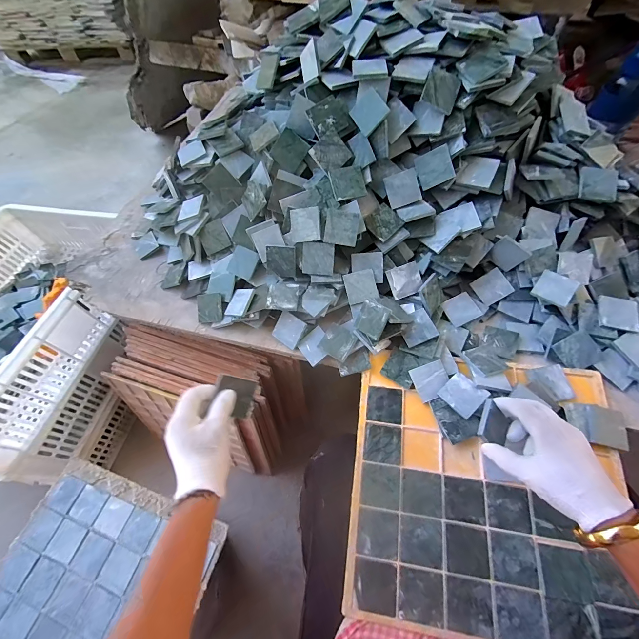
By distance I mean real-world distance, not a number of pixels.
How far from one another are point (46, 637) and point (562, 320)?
0.882 metres

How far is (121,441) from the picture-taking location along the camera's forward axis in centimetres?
90.9

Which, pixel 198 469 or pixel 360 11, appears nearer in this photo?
pixel 198 469

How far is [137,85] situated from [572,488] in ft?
5.994

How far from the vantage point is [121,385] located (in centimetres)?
69.9

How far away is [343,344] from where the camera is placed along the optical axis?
0.470m

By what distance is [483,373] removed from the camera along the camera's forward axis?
0.420 m

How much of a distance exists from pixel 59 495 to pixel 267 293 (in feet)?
1.625

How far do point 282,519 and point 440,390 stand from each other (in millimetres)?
622

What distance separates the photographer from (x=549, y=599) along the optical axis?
334mm

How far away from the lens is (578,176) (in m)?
0.465

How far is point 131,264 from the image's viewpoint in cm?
62.0

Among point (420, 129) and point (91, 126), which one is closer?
point (420, 129)

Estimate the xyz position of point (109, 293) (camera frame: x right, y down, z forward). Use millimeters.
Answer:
(-402, -50, 580)

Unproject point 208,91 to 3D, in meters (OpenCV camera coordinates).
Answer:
(-0.435, -0.894, 1.187)

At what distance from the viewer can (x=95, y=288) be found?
0.591 m

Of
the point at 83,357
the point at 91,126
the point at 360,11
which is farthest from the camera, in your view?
the point at 91,126

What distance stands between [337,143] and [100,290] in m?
0.514

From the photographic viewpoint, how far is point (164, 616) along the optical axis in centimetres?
24.6

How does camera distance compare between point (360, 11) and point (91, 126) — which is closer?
point (360, 11)

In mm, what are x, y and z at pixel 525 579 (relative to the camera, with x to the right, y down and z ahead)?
(234, 295, 344)

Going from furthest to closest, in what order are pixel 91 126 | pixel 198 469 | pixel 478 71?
1. pixel 91 126
2. pixel 478 71
3. pixel 198 469

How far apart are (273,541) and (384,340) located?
0.639m
